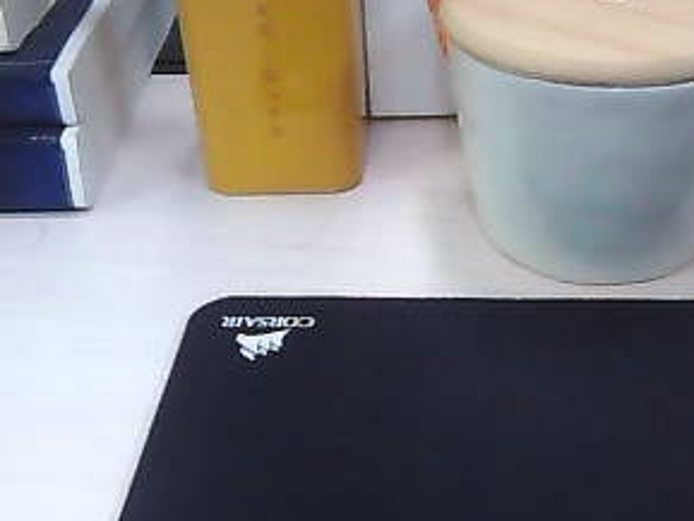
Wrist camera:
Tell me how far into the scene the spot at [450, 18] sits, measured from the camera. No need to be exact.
Roughly 33 cm.
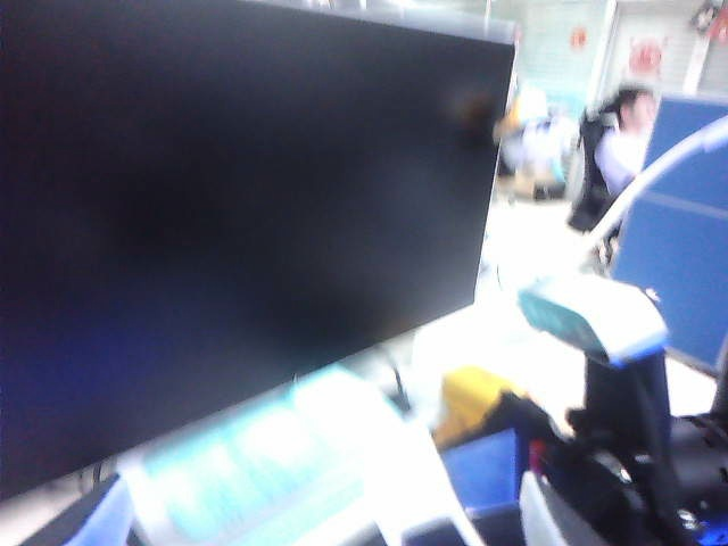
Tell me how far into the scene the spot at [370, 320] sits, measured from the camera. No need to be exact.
Roughly 50 cm.
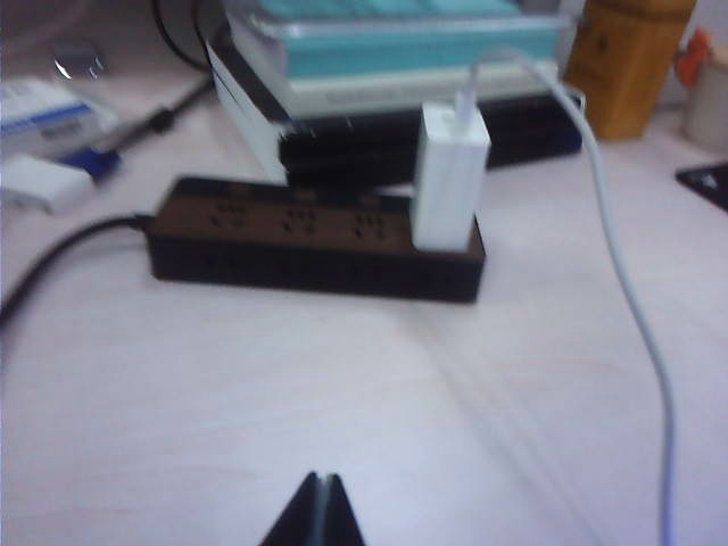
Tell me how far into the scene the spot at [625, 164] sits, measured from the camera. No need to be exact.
Roughly 47 cm.
